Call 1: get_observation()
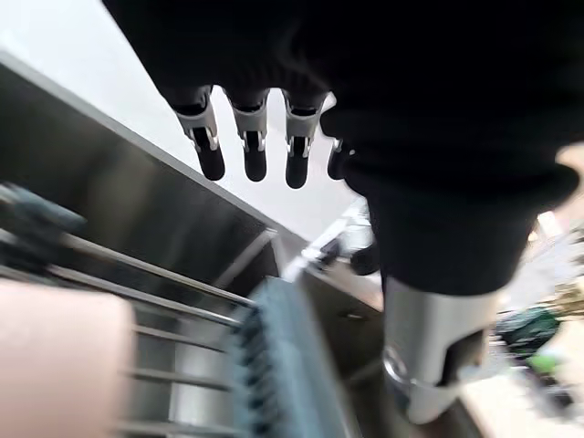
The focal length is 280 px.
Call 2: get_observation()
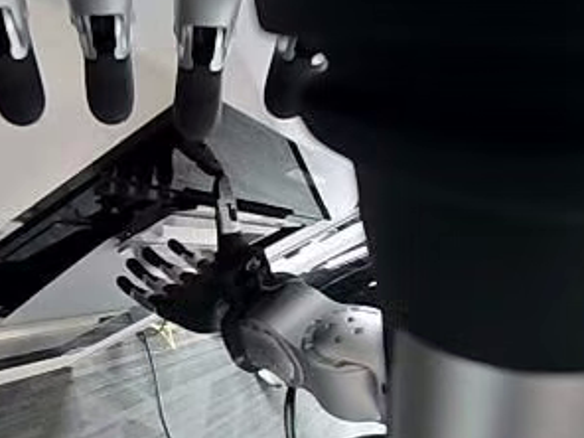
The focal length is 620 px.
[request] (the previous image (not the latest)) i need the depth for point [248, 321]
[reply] 270 millimetres
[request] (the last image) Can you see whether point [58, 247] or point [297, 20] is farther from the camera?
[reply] point [58, 247]
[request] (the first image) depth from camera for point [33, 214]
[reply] 163 millimetres
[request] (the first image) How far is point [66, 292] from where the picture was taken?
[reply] 121 millimetres
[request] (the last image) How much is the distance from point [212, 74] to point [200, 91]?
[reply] 7 millimetres
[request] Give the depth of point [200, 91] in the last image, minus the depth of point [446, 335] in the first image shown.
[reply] 101 millimetres
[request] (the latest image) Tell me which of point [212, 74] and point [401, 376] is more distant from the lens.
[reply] point [212, 74]
